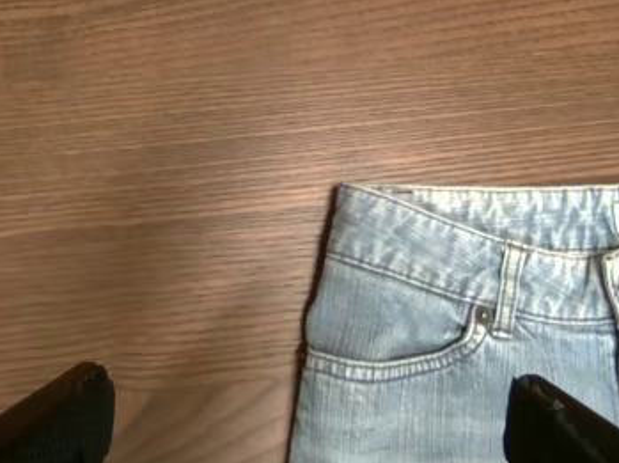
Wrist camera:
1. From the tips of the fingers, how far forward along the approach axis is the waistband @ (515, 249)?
Roughly 215 mm
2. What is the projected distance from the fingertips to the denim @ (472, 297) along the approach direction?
Roughly 197 mm
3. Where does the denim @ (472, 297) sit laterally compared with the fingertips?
Right by 90 mm
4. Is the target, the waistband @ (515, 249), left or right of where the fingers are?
Right
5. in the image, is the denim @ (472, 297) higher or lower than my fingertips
Higher
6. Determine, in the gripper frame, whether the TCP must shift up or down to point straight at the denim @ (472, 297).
Down
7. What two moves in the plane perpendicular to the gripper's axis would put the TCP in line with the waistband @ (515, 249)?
Right by 117 mm, down by 105 mm
